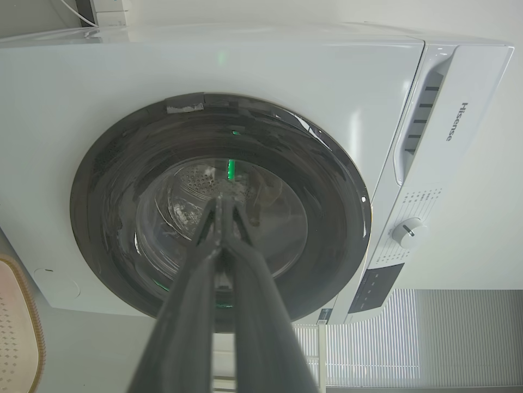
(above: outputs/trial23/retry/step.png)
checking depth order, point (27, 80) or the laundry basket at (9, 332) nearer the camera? point (27, 80)
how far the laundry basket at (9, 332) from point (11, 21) 67.7 cm
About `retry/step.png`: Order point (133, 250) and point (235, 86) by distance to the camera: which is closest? point (235, 86)
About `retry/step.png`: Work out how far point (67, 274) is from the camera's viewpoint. 54.8 cm
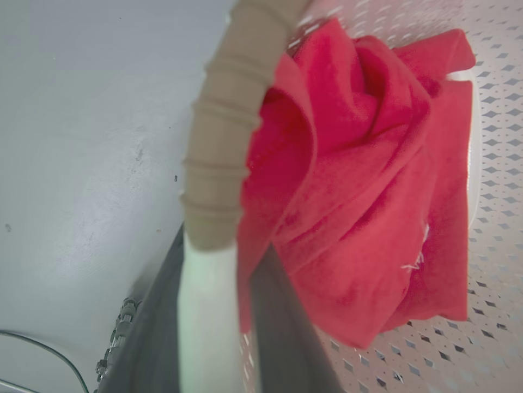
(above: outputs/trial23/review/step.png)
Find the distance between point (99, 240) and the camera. 44.0 cm
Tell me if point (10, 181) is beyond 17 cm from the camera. yep
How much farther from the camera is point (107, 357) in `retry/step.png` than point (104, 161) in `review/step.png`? 51.2 cm
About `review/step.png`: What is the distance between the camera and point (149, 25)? 39.0 cm
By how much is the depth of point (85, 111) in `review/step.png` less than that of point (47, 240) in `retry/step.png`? 10.1 cm
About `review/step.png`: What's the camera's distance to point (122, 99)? 40.5 cm
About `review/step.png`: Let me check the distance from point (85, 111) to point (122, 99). 6.2 cm
